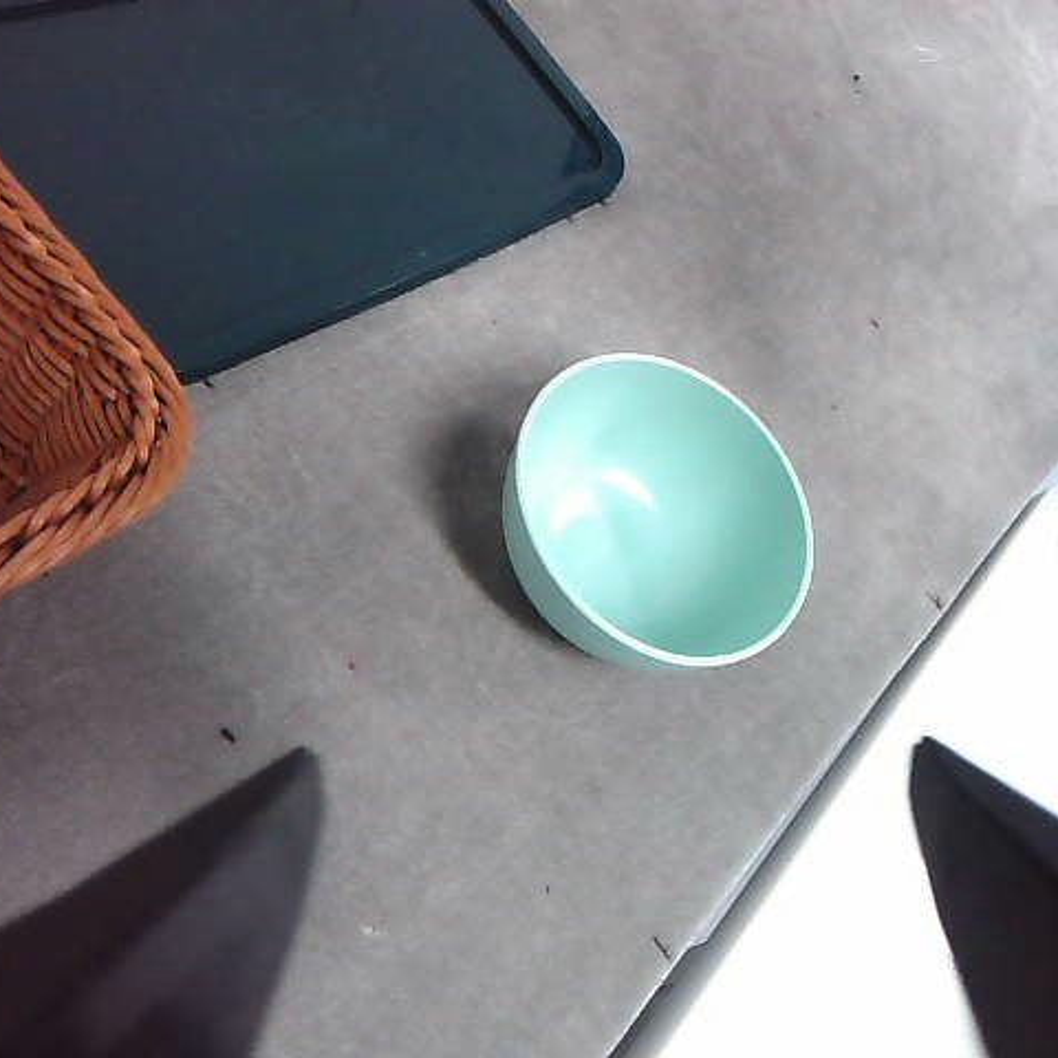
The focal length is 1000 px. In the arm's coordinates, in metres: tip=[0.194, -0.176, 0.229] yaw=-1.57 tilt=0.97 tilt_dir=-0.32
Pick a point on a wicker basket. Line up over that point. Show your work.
Wicker basket: at (40, 408)
Going straight down, the gripper lands at: (319, 983)
Error right in the picture: about -0.106 m
Error up in the picture: about 0.139 m
Picture right, in the arm's axes = (cos(yaw), sin(yaw)) = (cos(-1.57), sin(-1.57)) = (0.001, -1.000)
Picture up, in the arm's axes = (-sin(yaw), cos(yaw)) = (1.000, 0.001)
Move = error right * picture right + error up * picture up = -0.106 * (0.001, -1.000) + 0.139 * (1.000, 0.001) = (0.139, 0.106) m
Target = tip + move = (0.194, -0.176) + (0.139, 0.106) = (0.333, -0.070) m
Length of the move = sqrt(0.139^2 + 0.106^2) = 0.175 m
Lined up before the move (within 0.02 m)? 0.175 >= 0.02, so no
